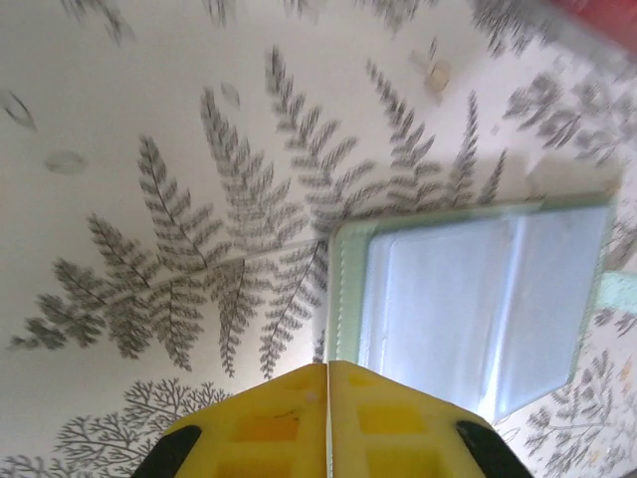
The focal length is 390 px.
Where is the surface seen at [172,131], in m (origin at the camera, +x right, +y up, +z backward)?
(-0.035, 0.025, -0.089)

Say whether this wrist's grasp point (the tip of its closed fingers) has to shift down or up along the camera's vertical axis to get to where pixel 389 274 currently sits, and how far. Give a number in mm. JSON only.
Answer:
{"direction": "up", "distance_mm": 23}

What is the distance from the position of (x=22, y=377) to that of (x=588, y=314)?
246 mm

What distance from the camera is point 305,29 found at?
0.322 feet

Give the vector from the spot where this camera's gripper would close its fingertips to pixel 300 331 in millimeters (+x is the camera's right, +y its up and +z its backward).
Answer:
(-9, 6, -28)

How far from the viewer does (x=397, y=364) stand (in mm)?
136

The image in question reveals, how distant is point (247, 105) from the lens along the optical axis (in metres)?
0.096

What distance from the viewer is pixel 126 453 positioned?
104 mm

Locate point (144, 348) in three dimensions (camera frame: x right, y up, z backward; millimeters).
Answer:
(-46, -28, -99)

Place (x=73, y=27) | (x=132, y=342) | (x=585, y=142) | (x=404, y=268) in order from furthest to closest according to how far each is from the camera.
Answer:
(x=585, y=142) → (x=404, y=268) → (x=132, y=342) → (x=73, y=27)

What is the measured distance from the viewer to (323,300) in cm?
12.3

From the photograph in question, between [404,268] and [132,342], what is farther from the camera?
[404,268]

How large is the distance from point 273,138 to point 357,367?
6.1 centimetres

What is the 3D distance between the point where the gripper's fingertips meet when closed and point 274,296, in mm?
31

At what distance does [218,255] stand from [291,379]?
0.127 ft

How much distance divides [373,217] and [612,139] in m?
0.140

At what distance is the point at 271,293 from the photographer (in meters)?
0.113

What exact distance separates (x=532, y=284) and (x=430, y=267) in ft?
0.213

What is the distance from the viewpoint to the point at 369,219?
0.120 meters

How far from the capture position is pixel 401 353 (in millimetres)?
135

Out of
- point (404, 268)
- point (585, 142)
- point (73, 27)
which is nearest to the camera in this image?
point (73, 27)

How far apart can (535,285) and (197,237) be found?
145 mm

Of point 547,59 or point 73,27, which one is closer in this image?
point 73,27

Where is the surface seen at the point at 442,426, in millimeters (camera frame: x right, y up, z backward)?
(20, -30, -62)

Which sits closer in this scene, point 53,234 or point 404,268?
point 53,234

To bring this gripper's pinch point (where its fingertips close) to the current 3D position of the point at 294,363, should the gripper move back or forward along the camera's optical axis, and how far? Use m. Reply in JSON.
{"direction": "forward", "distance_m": 0.030}

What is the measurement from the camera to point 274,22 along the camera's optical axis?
0.094 metres
